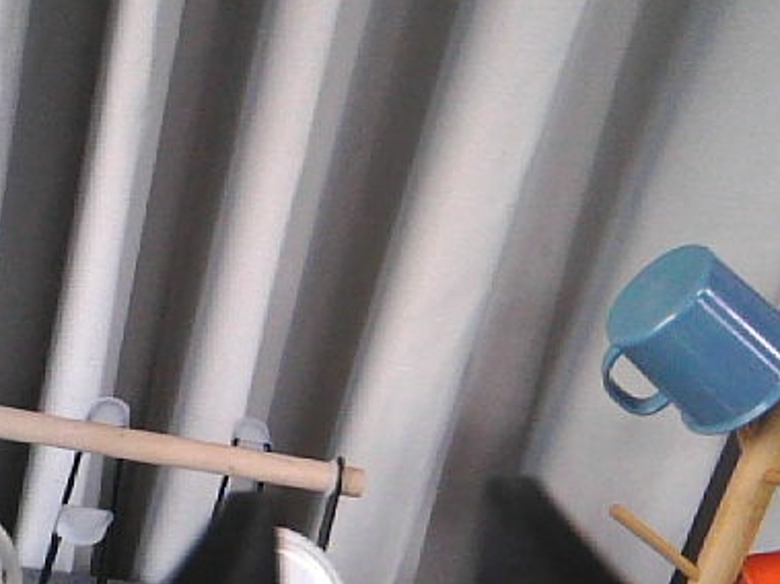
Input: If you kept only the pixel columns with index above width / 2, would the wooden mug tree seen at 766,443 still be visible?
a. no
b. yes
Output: b
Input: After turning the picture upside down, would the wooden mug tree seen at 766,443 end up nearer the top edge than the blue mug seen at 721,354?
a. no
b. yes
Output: b
